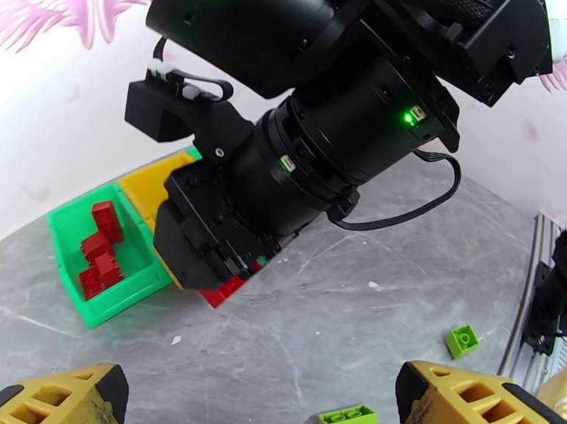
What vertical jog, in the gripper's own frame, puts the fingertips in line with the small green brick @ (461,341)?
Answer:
You'd move 16.2 centimetres down.
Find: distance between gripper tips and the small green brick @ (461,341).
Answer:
31.1 centimetres away.
